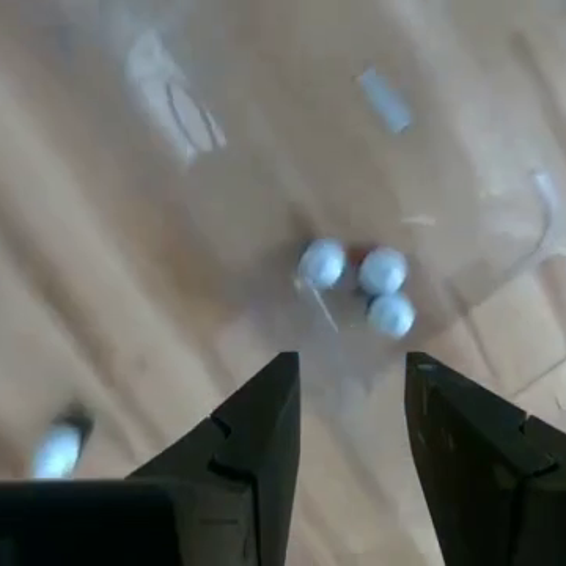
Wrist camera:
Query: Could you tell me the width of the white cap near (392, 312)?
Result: Approximately 2.1 centimetres.
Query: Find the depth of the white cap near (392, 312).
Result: I'd estimate 22.6 centimetres.
